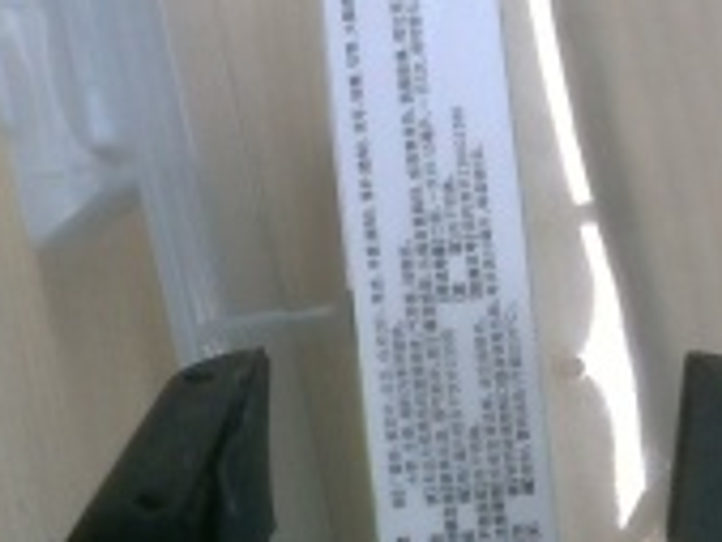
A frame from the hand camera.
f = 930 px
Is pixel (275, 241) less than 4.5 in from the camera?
no
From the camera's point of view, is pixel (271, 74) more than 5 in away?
yes
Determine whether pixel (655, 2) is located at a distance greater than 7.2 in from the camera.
yes
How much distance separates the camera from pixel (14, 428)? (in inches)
~9.4 in
